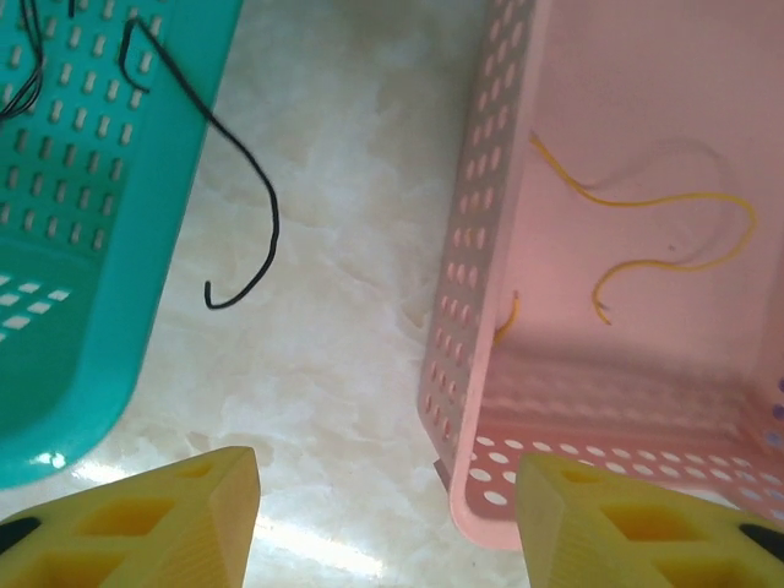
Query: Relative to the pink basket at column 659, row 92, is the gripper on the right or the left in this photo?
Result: left
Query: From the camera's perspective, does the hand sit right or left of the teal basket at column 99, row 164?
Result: right
